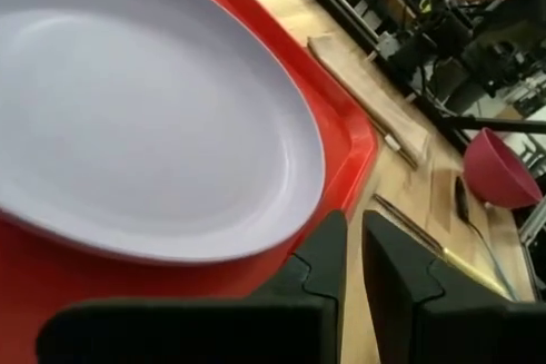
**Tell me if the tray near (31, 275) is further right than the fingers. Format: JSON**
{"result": false}

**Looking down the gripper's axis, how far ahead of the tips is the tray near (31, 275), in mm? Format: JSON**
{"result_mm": 28}

